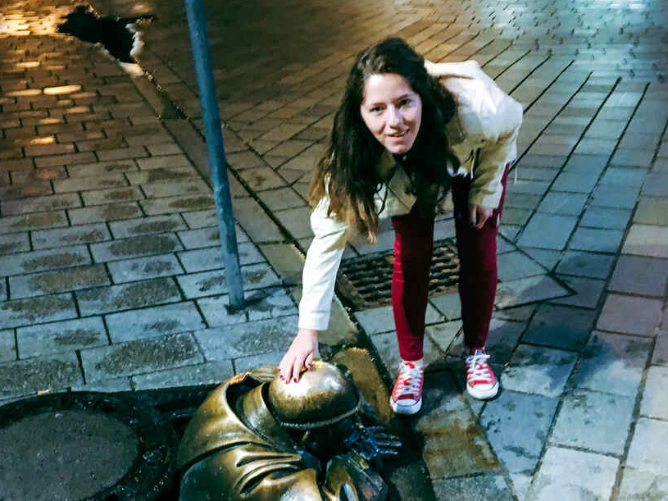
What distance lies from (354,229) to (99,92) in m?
5.65

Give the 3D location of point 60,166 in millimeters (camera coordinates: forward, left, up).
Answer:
(5488, 1891, 582)

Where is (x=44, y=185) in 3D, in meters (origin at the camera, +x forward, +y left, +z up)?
(5.12, 1.86, 0.42)

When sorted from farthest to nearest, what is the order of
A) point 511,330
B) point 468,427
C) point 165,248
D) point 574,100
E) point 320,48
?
point 320,48
point 574,100
point 165,248
point 511,330
point 468,427

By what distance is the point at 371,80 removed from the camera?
89.7 inches

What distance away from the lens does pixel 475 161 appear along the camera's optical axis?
8.74 feet

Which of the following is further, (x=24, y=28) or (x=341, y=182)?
(x=24, y=28)

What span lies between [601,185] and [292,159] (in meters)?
1.98

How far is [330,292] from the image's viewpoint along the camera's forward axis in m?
2.53

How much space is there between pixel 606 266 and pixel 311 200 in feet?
6.46

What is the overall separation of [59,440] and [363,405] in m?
1.05

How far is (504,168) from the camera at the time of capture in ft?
8.91

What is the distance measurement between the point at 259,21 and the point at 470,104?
8.50m

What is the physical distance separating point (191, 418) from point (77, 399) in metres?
0.47

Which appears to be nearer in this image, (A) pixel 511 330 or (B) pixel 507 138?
(B) pixel 507 138

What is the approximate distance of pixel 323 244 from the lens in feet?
8.23

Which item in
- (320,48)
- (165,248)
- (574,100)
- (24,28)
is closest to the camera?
(165,248)

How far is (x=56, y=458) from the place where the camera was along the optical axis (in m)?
2.65

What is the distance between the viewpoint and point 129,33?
33.4 feet

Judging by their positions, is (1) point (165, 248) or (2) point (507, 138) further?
(1) point (165, 248)

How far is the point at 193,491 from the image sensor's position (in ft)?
8.14

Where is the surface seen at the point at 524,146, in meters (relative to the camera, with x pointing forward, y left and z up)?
(5.59, -1.30, 0.72)

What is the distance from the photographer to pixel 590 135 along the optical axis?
571 centimetres
